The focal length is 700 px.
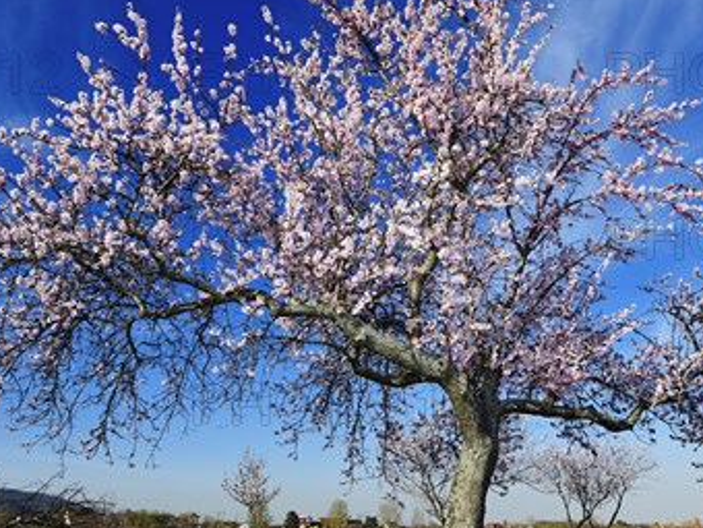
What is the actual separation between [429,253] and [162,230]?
3.50 m

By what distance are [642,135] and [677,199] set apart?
1068 mm

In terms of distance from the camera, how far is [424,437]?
14.8 meters

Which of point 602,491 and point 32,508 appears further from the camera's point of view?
point 602,491

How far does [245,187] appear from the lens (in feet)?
32.9

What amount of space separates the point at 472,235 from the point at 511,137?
145cm

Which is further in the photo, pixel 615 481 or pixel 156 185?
pixel 615 481

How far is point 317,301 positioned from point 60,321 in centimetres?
338

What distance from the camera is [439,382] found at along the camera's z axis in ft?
30.1

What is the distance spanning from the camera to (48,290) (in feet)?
30.1

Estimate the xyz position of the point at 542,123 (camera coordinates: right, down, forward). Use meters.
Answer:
(2.57, -1.88, 9.28)

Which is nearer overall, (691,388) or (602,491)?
(691,388)

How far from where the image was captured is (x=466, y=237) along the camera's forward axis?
9.32 meters

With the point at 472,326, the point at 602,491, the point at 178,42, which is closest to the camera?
the point at 472,326

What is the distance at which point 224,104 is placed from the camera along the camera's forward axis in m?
10.1

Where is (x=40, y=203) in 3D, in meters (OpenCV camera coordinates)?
(-3.86, -0.74, 8.99)

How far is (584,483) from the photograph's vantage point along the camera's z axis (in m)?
40.4

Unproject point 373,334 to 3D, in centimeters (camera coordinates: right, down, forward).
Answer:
(29, 91, 898)

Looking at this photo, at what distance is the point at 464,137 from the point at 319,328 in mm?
3885

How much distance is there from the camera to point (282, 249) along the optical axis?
9.21m

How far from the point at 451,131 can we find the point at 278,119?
2774 millimetres

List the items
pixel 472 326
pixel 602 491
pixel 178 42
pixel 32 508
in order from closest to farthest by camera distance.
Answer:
pixel 472 326 → pixel 178 42 → pixel 32 508 → pixel 602 491

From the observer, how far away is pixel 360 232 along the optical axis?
9.85 m
